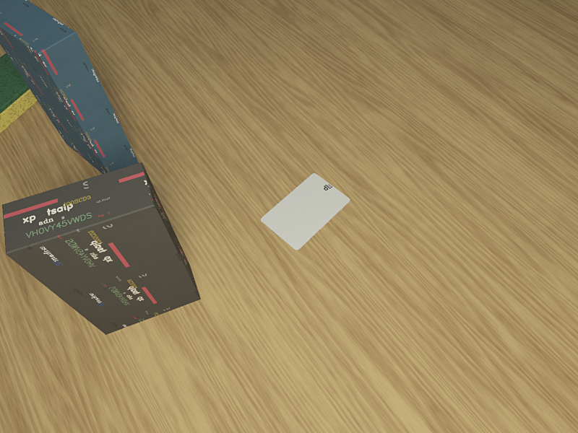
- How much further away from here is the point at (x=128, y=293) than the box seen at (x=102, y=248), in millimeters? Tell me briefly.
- The point at (x=128, y=293) sits 62mm further back.
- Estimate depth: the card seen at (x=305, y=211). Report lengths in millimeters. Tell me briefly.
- Somewhere near 468mm.
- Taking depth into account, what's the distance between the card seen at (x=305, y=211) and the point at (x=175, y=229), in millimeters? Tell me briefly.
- Best guess: 137mm.
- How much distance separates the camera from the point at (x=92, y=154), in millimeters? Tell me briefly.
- The depth is 458mm.
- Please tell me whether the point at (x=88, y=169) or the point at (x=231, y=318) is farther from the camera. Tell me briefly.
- That would be the point at (x=88, y=169).
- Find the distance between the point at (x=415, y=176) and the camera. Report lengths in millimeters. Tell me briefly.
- Maybe 492mm.
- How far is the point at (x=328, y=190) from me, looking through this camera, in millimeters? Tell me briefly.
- The depth is 482mm.
